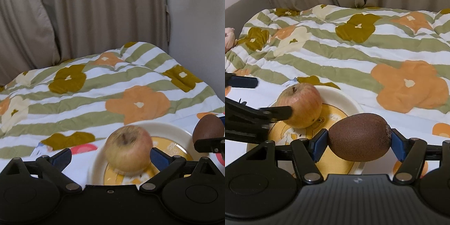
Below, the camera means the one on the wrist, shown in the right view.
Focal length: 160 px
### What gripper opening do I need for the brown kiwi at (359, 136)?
My estimate is 2.1in.

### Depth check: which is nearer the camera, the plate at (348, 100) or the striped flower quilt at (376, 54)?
The plate, by the look of it.

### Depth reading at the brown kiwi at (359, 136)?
I'd estimate 4.7in.

